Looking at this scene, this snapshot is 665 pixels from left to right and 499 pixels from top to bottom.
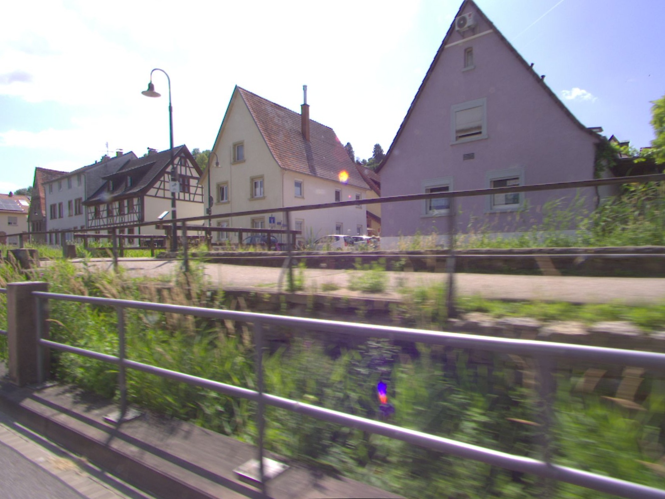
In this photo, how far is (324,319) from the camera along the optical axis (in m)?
4.31

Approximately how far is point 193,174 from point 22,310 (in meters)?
41.5

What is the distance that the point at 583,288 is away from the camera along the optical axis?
423 centimetres

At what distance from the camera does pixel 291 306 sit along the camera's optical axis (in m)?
4.63

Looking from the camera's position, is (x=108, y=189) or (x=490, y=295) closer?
(x=490, y=295)

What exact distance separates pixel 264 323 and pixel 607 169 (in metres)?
16.9

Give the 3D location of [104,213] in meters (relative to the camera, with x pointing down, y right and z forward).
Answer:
(-3.59, -23.58, 44.08)

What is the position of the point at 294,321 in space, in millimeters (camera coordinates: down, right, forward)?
(777, -416, 4602)

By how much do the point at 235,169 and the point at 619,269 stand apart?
2840 centimetres

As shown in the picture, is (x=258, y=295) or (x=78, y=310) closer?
(x=258, y=295)

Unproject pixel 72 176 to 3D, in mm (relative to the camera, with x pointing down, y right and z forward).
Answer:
(-8097, -30239, 49803)

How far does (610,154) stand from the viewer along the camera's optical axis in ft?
47.0

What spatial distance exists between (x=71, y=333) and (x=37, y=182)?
64640 millimetres

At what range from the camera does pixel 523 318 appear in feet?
11.0

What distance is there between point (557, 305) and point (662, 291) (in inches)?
56.2

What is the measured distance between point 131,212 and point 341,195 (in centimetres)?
2105

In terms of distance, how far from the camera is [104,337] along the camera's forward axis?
5.44 meters

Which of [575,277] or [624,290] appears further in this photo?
[575,277]

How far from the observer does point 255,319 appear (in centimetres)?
496

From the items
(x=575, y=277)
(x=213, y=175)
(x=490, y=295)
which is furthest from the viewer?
(x=213, y=175)

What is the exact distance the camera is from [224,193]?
105ft

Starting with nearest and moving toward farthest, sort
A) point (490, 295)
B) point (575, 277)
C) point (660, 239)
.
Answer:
point (490, 295), point (575, 277), point (660, 239)

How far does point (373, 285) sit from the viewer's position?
4402mm
